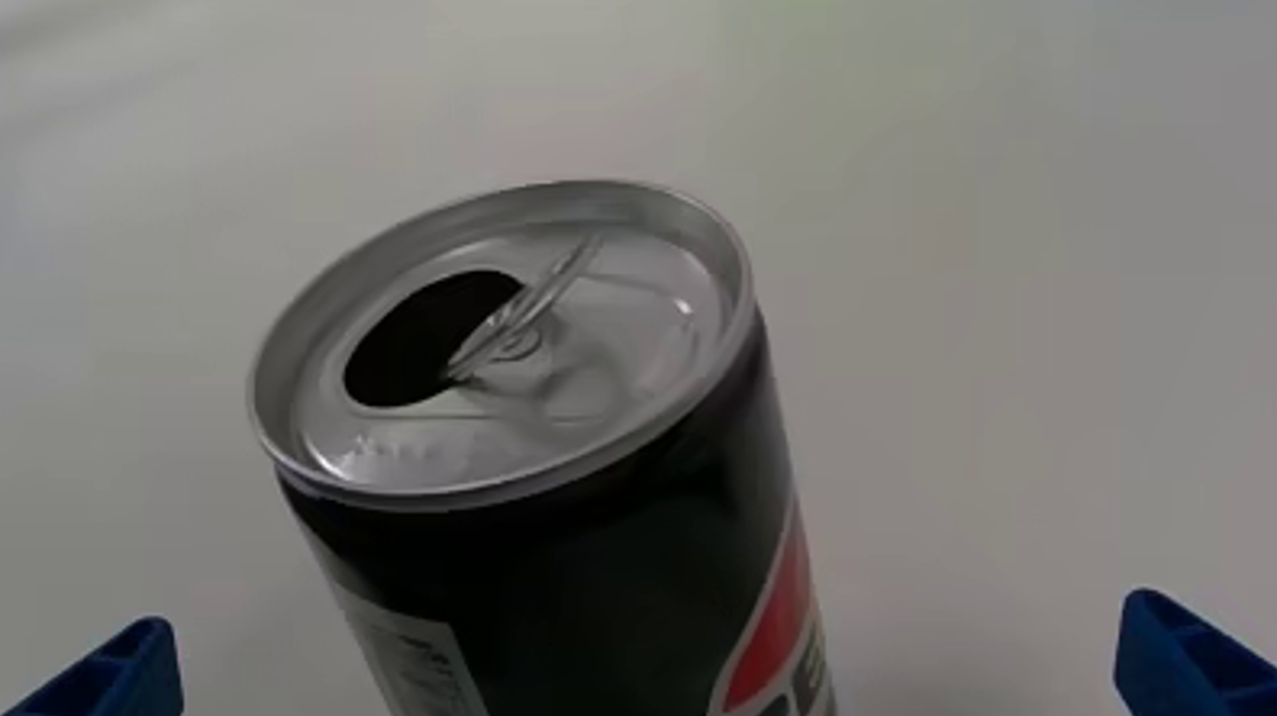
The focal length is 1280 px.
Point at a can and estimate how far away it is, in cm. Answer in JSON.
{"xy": [559, 507], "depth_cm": 11.0}
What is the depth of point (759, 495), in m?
0.13
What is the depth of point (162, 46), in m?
0.55
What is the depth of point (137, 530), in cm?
27.8
